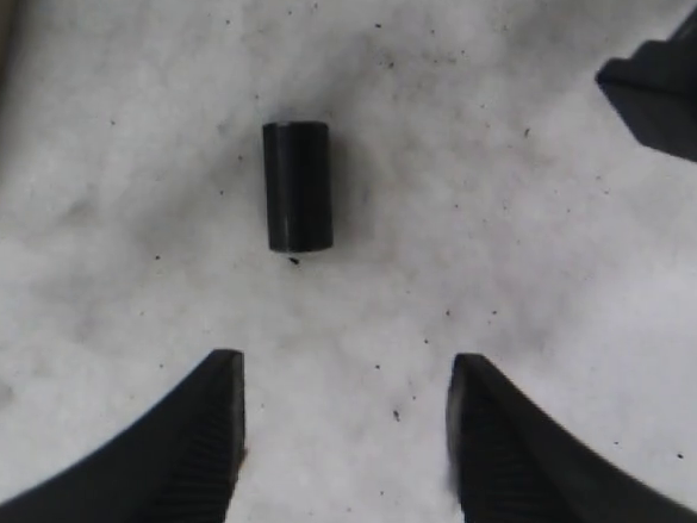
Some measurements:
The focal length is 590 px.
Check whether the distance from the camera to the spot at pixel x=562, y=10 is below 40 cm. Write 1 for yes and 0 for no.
1
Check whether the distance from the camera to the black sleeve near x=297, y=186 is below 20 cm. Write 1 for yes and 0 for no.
1
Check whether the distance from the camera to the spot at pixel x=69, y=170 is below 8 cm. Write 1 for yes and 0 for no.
0
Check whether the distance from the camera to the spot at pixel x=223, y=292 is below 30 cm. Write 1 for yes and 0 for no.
1
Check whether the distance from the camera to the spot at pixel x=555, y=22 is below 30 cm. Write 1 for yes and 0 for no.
1
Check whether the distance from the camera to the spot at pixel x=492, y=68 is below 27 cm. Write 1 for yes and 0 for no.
1
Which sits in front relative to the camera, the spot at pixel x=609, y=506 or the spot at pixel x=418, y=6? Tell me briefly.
The spot at pixel x=609, y=506 is closest.
